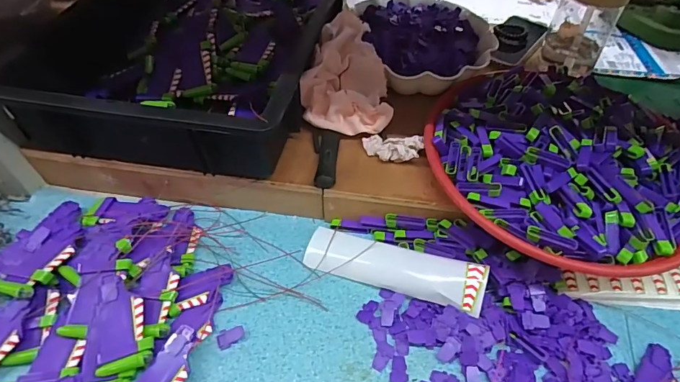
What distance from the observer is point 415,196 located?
0.46 m

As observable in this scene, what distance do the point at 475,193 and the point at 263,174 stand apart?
0.756ft

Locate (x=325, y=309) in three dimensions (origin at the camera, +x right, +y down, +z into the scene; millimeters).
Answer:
(-13, 123, 436)

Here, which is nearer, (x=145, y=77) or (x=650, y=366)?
(x=650, y=366)

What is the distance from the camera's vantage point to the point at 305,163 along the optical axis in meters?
0.49

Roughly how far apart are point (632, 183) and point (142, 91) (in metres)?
0.58

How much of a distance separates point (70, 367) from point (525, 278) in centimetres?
43.8

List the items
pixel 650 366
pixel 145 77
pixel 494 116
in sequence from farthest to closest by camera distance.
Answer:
pixel 145 77 > pixel 494 116 > pixel 650 366

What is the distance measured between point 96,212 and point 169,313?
0.17 m

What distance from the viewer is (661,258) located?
1.217ft

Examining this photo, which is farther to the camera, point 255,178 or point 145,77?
point 145,77

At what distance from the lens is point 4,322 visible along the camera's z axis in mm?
411

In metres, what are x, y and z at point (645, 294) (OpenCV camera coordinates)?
(0.329, 0.112, 0.424)

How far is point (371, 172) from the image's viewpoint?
1.578 feet

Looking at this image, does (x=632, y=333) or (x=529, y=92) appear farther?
(x=529, y=92)

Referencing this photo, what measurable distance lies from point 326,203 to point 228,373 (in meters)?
0.20

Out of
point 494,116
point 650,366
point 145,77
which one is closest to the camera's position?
point 650,366

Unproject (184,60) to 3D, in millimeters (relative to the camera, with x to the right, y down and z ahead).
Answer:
(-199, -168, 550)

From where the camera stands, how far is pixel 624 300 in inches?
16.84

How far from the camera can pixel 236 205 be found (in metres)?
0.51

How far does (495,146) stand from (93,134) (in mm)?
447

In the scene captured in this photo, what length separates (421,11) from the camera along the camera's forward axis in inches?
24.28

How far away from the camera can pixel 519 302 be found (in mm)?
409
